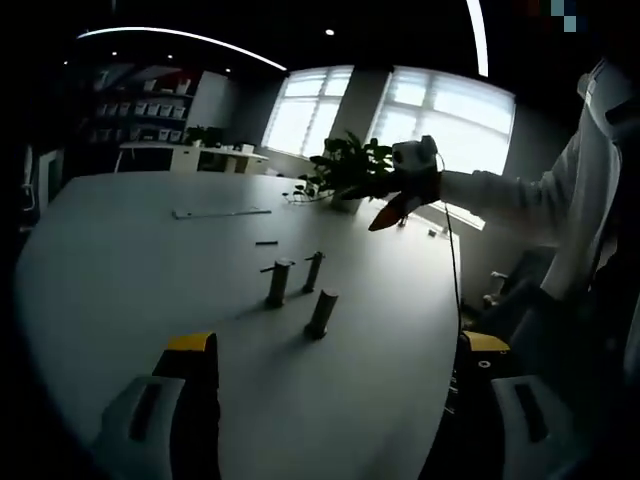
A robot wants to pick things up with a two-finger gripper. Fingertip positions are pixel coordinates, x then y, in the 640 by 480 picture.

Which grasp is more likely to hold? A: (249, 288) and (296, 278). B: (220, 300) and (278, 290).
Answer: A

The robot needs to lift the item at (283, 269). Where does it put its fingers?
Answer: [[242, 278], [307, 287]]

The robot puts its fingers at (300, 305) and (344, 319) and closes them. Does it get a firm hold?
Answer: Yes

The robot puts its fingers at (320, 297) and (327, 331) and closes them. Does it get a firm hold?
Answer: Yes

